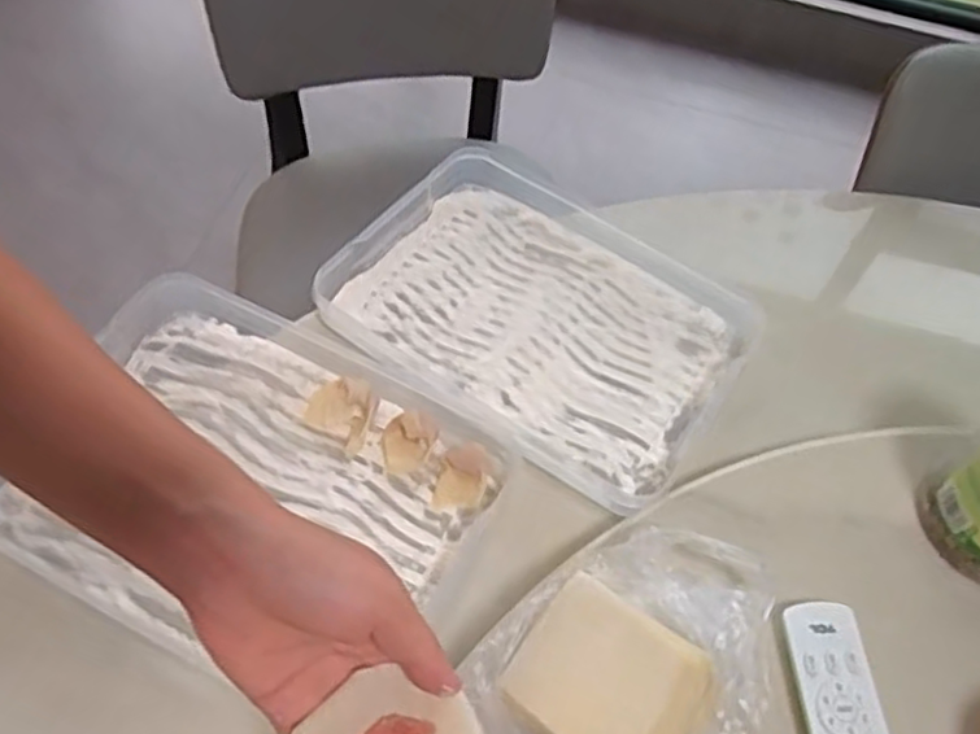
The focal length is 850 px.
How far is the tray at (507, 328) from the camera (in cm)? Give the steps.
Edges: (369, 225), (699, 426)
True span ≈ 31.6 cm
Apparent span = √((699 - 369)² + (426 - 225)²) = 386 px
Distance = focal length × true span / apparent span = 850 × 31.6 / 386 = 69.6 cm
